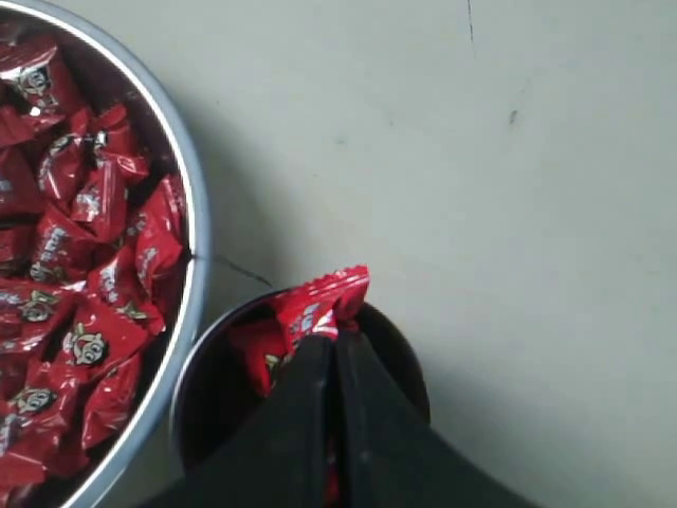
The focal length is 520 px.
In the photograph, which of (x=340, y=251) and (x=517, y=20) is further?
(x=517, y=20)

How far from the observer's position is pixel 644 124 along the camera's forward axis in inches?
9.89

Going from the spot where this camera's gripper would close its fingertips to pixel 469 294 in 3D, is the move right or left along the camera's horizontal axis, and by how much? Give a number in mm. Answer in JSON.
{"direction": "right", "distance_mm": 57}

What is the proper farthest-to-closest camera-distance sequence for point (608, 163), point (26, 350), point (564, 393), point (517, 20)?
1. point (517, 20)
2. point (608, 163)
3. point (564, 393)
4. point (26, 350)

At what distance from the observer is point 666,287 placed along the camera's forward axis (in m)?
0.228

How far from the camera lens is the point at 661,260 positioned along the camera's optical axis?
231 mm

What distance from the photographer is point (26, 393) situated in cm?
18.4

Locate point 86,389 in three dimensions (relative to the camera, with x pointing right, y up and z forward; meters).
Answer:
(-0.089, -0.056, 0.187)

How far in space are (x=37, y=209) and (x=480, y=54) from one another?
0.211 m

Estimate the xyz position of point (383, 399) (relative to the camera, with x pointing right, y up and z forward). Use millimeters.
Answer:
(8, -28, 87)

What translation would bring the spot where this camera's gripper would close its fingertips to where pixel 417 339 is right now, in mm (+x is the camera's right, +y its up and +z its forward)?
(34, -13, 98)

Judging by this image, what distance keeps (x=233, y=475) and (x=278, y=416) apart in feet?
0.055

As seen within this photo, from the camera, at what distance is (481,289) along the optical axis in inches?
8.85

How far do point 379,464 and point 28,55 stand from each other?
22.7cm

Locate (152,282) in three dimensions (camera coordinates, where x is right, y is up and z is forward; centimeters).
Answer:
(-6.6, -1.8, 18.7)

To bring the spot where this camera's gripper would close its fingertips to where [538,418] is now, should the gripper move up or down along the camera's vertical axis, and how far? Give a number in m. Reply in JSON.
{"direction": "down", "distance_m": 0.043}

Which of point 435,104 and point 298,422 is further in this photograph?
point 435,104

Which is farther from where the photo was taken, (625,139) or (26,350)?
(625,139)

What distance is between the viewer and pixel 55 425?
18.0 centimetres

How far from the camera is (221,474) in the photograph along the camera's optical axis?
65 millimetres

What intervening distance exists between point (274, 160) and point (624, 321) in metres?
0.167

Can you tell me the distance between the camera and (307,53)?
0.841 feet

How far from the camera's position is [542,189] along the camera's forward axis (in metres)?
0.239

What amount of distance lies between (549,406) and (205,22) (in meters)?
0.235

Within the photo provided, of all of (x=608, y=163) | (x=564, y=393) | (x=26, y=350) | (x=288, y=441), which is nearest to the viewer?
(x=288, y=441)

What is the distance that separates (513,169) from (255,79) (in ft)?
0.423

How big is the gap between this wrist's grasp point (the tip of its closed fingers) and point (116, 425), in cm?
9.6
